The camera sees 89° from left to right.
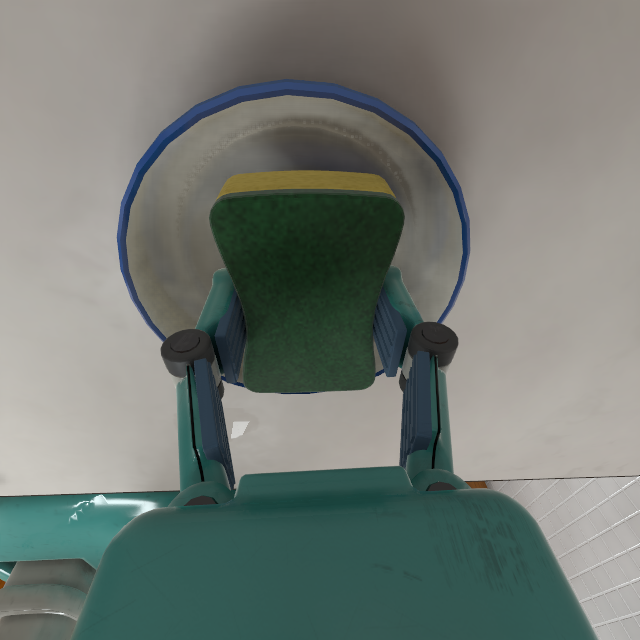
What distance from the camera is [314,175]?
116 mm

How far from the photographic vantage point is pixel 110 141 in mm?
153

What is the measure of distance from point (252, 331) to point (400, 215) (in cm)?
7.1

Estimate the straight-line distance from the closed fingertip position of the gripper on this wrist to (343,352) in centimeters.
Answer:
2.6

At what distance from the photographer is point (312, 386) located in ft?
0.515

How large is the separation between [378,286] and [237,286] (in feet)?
0.170

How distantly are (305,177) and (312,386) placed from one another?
0.307 ft

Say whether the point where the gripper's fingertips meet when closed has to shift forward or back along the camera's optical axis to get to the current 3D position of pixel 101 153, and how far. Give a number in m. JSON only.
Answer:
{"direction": "forward", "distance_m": 0.020}

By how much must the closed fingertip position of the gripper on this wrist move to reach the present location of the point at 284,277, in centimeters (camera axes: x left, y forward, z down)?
(0.8, -2.0, -0.9)

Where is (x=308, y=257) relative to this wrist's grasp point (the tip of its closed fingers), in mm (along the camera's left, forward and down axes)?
(0, -24, -16)

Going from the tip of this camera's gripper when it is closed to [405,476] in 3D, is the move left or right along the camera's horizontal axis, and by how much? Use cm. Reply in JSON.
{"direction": "right", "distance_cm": 2.1}

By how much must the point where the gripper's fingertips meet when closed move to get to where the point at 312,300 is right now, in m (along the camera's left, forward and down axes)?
(-0.002, -0.013, -0.001)

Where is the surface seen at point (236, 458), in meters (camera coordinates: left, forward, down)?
(0.090, 0.345, 0.149)

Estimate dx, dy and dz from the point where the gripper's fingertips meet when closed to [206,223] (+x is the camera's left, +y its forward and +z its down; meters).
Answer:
(0.053, 0.027, -0.043)

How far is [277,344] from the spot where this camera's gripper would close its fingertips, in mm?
21

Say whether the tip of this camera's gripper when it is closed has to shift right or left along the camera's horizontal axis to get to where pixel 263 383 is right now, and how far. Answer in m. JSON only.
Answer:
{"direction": "left", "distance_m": 0.022}

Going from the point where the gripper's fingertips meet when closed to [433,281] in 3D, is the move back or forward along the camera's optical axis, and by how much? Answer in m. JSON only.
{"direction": "forward", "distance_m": 0.025}

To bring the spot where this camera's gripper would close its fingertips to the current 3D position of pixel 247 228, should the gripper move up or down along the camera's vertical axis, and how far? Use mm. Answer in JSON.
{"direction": "up", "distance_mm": 23}

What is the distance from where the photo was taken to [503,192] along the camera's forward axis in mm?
182

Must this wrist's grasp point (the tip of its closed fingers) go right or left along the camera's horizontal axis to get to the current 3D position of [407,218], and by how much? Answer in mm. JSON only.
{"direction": "right", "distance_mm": 48}
